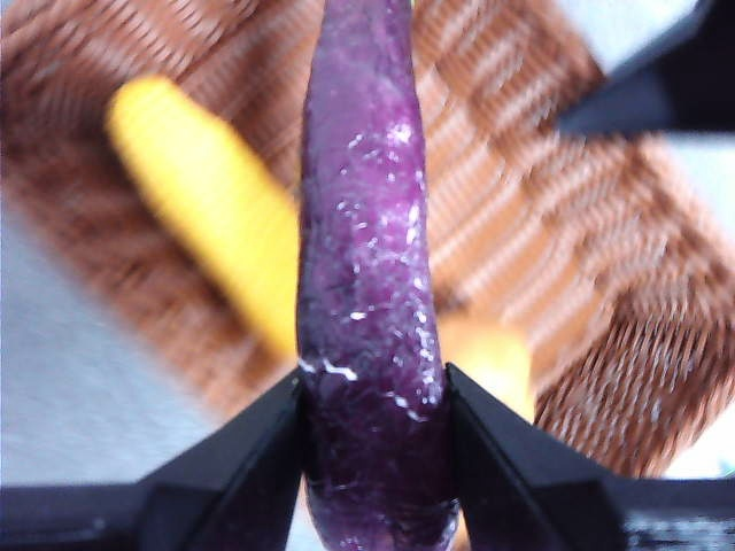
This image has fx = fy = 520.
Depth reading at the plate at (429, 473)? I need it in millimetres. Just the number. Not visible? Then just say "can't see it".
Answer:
can't see it
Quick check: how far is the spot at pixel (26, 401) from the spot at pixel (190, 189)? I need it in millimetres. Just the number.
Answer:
138
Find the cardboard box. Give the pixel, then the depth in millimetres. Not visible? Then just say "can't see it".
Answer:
can't see it
